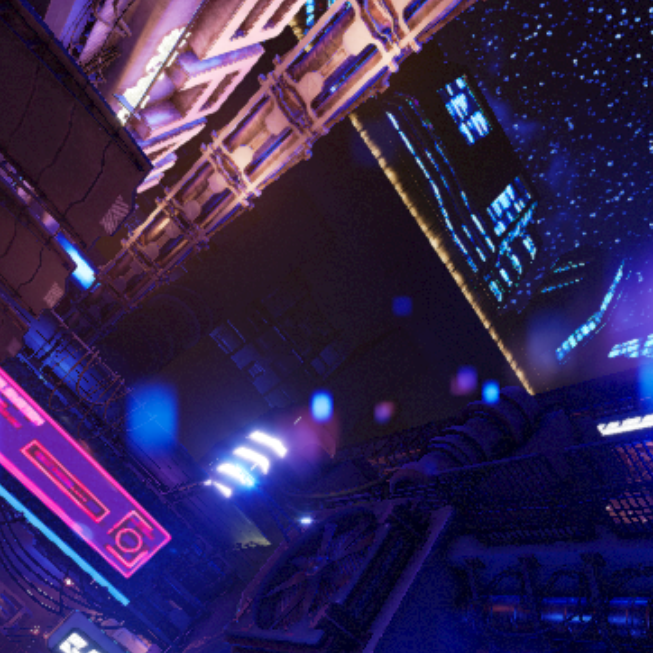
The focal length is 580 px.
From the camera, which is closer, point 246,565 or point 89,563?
point 89,563

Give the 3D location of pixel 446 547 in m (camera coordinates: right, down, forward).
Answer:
(2.91, 5.39, 13.14)

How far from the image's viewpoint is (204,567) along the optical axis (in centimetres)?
3036

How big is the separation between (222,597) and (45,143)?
25.0 meters

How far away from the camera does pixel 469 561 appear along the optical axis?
1224cm

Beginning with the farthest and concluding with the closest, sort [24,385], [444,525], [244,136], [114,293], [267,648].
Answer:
[114,293] > [24,385] > [244,136] > [444,525] > [267,648]

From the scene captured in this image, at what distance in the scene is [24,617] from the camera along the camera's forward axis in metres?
47.9

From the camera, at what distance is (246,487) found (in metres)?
34.7

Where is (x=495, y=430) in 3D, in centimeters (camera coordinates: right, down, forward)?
(728, 452, 2358)

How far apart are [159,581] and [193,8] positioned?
83.0 feet

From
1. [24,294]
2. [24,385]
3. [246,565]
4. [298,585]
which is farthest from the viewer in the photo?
[246,565]

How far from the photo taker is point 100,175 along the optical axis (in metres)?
13.2

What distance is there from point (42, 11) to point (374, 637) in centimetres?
1529

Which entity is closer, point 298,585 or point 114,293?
point 298,585

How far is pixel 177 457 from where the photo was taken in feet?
88.9

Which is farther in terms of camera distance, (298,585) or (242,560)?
(242,560)

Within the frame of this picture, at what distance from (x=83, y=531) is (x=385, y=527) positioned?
64.9 ft

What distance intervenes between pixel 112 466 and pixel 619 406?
39.1 metres

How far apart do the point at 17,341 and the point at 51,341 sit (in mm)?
6717

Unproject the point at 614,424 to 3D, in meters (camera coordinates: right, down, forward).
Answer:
(23.76, 8.16, 43.88)

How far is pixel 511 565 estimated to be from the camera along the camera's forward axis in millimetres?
11634

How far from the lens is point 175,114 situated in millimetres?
20485

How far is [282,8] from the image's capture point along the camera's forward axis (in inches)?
708
